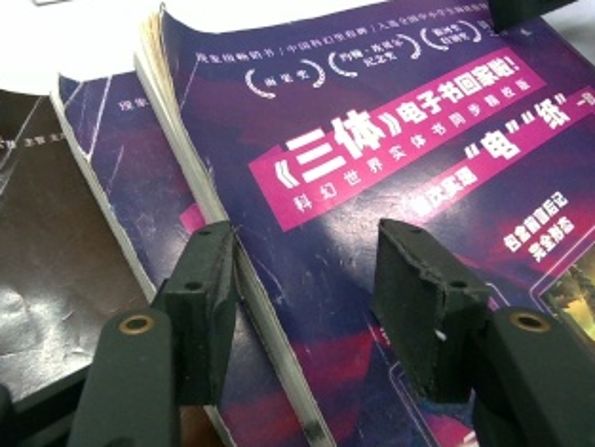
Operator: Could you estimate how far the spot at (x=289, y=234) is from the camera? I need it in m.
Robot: 0.094 metres, roughly.
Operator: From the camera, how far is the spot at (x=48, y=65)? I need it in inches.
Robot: Its depth is about 6.0 inches.
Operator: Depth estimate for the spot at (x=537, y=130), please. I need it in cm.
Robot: Roughly 14.2 centimetres from the viewpoint.
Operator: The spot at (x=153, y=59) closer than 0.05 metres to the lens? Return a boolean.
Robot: false
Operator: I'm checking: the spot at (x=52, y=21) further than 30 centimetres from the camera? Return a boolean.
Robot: false
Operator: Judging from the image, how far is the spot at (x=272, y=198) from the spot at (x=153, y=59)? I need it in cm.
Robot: Best guess: 5.0 centimetres.
